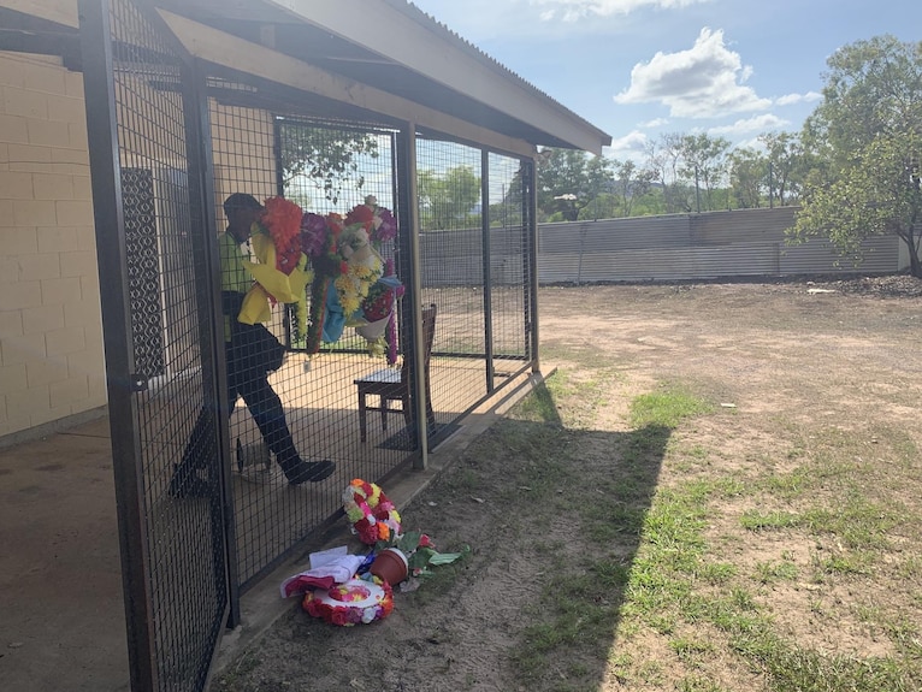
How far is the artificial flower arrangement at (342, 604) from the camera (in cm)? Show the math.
Endpoints: (302, 607), (393, 597)
True size: about 38.3 cm
Size in the image = sqrt((393 - 302)^2 + (607 - 597)^2) = 92 px
Focal length: about 760 px
Depth = focal length * true size / size in the image = 760 * 38.3 / 92 = 316.4 cm
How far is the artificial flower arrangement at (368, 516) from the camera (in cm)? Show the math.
Endpoints: (371, 482), (371, 545)
True size: about 32.0 cm
Size in the image = 545 - 482 = 63 px
Depth = focal length * true size / size in the image = 760 * 32.0 / 63 = 386.0 cm
